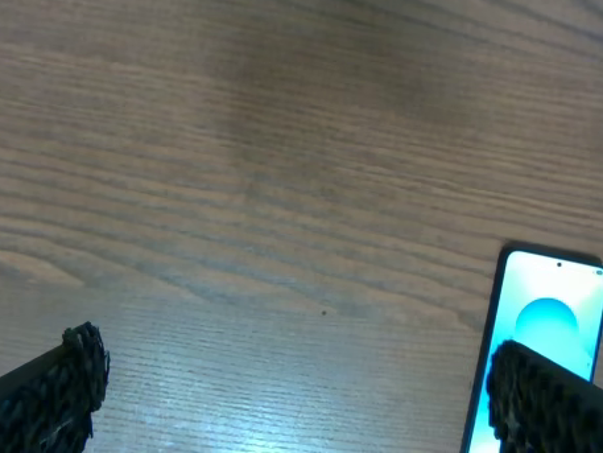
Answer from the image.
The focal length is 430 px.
Query: Sideways move to line up with the phone located at (548, 308), please.
Result: right by 165 mm
Query: Given the gripper's current pointing direction, how far ahead of the fingertips is the phone located at (548, 308)?
Result: 153 mm
